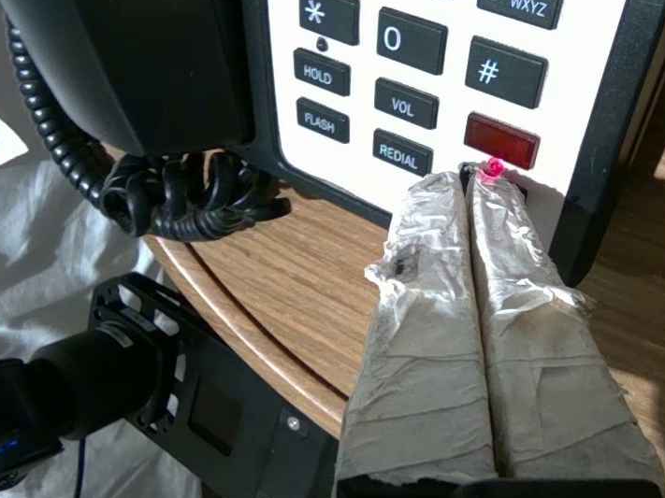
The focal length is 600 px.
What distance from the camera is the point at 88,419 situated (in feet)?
1.725

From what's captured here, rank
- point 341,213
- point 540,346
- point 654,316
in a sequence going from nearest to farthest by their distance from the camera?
point 540,346 → point 654,316 → point 341,213

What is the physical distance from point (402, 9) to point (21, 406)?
1.535ft

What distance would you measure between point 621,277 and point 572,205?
4.2 cm

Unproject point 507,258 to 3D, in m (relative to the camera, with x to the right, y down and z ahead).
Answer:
(0.029, 0.001, 0.096)

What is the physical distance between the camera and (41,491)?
79.9cm

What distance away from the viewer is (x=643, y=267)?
0.137m

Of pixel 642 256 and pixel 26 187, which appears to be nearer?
pixel 642 256

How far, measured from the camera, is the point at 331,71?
12.5 cm

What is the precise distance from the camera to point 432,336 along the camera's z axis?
8.3 centimetres

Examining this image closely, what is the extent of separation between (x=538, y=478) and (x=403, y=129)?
3.11 inches

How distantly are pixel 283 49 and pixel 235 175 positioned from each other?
0.048 meters

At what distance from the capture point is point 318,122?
5.40 inches

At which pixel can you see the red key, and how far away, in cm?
(501, 140), 11.0 cm

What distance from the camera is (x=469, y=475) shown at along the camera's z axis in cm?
6.7

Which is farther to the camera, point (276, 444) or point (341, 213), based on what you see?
point (276, 444)

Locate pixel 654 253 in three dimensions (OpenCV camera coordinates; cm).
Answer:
(7.6, 0.1, 13.3)

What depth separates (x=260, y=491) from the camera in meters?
0.525
